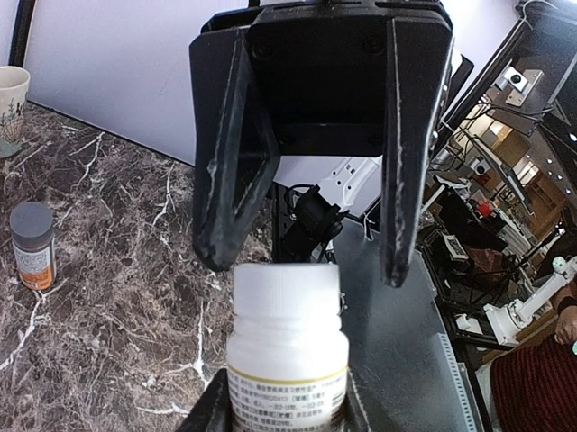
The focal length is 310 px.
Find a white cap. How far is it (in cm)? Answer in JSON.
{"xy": [269, 290], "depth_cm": 6.8}
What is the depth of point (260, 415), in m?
0.065
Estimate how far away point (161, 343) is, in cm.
35.1
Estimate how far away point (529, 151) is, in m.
3.847
